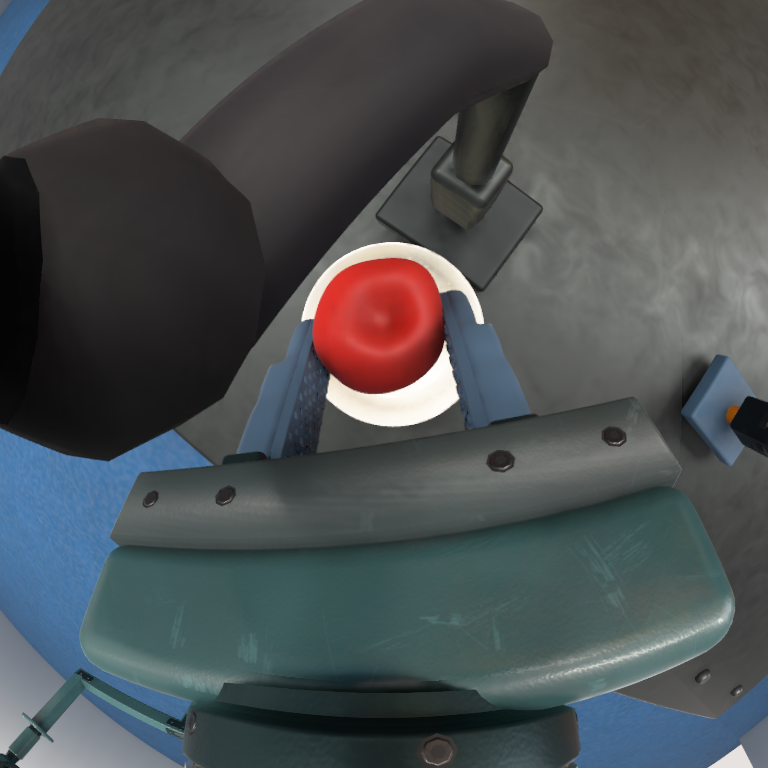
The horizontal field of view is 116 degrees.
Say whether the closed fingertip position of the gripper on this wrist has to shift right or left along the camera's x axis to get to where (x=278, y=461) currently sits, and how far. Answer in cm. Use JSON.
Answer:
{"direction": "left", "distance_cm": 2.0}

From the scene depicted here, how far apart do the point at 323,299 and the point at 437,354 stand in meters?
0.04

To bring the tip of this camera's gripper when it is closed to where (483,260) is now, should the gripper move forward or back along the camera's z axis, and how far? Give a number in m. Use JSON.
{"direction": "forward", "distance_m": 0.214}

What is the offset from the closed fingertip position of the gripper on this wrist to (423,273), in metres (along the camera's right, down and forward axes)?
(0.014, -0.014, -0.028)

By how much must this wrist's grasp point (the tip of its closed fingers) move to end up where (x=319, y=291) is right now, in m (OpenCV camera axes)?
(-0.067, -0.074, 0.236)

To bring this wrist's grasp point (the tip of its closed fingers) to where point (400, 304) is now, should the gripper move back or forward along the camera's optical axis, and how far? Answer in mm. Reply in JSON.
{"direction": "back", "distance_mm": 28}

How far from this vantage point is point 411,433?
0.45 m

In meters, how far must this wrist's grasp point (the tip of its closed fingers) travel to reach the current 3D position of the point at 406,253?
0.25

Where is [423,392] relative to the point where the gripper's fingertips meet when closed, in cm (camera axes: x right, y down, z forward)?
(4.4, 3.3, 27.2)

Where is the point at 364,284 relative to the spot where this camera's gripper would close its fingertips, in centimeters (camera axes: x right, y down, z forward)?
(-0.6, -0.9, -3.1)

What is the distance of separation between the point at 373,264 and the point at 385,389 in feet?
0.14

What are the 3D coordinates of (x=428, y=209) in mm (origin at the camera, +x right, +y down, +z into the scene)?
(46, -180, 361)

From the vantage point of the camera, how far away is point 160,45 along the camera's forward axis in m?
0.38

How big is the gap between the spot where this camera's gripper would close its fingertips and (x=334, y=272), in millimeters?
253

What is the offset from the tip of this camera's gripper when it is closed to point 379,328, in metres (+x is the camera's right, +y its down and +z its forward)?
(-0.001, 0.005, -0.025)

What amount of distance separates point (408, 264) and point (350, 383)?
46mm

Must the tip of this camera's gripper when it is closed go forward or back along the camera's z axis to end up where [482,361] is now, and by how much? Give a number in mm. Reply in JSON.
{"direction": "back", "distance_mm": 50}

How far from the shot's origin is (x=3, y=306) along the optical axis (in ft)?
0.07

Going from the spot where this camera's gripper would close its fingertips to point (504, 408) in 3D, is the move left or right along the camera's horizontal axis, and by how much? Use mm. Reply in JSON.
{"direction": "right", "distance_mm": 28}

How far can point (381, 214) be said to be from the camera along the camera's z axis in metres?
0.37
